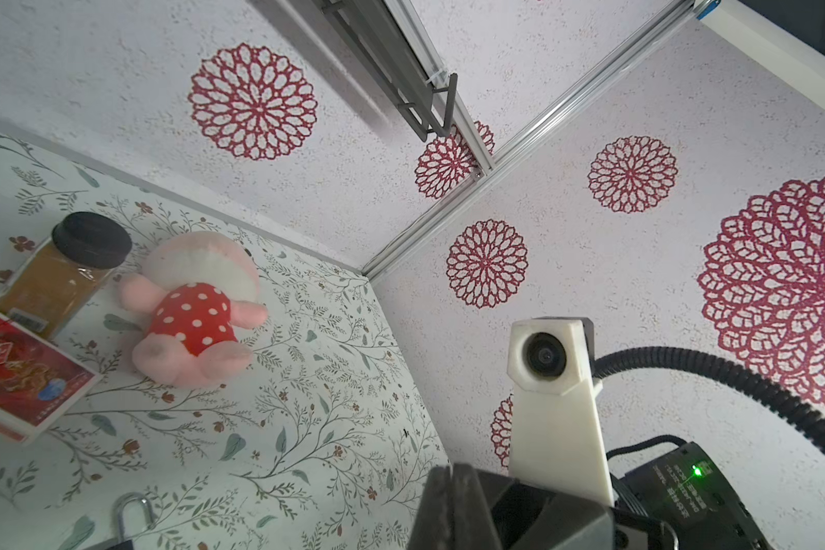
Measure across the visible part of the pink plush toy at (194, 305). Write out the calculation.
Physical size: about 16.5 cm
Endpoints: (181, 234), (209, 385)
Apparent size = sqrt((209 - 181)^2 + (385 - 234)^2) = 154 px
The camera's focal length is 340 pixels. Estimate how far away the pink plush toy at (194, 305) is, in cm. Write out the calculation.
Distance from the camera = focal length * physical size / apparent size = 340 * 16.5 / 154 = 36.4 cm
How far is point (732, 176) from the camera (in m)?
0.669
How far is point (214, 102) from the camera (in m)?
0.488
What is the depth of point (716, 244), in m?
0.661
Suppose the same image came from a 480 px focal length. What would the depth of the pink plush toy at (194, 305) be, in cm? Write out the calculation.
Distance from the camera = focal length * physical size / apparent size = 480 * 16.5 / 154 = 51.4 cm
